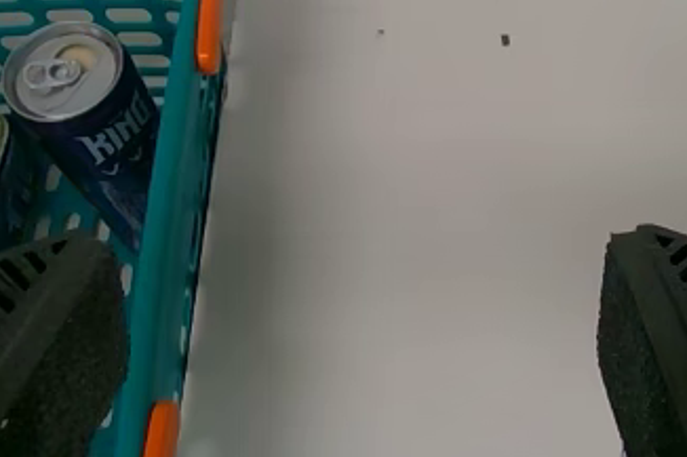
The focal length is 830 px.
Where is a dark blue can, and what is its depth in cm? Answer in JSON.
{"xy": [72, 85], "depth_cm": 36.4}
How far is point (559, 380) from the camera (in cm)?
31.1
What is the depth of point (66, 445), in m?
0.099
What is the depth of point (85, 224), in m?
0.503
